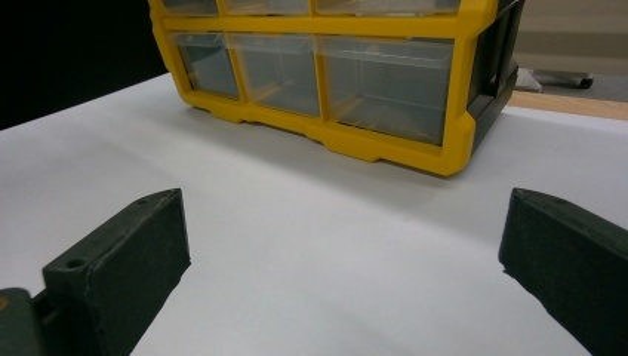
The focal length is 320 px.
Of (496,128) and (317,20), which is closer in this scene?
(317,20)

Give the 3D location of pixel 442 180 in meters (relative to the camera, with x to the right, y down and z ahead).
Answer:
(0.103, 0.002, 0.258)

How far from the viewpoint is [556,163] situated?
257 millimetres

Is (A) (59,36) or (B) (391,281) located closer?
(B) (391,281)

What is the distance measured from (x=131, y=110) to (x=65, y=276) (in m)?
0.512

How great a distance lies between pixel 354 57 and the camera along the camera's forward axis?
0.247 m

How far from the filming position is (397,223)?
0.225 m

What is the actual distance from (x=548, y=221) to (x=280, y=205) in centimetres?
20.2

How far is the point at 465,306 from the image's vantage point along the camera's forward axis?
168 mm

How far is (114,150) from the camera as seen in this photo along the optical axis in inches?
15.09

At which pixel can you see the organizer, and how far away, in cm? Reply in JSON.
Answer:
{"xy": [326, 82], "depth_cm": 29.4}

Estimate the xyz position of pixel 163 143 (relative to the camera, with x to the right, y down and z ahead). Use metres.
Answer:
(-0.178, -0.041, 0.382)

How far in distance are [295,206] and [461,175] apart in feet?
0.446

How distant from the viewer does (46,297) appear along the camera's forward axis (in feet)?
0.193

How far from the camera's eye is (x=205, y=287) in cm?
20.0

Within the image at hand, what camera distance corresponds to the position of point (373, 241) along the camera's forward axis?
0.701 feet

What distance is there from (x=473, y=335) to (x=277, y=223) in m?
0.141

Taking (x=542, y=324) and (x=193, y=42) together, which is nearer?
(x=542, y=324)
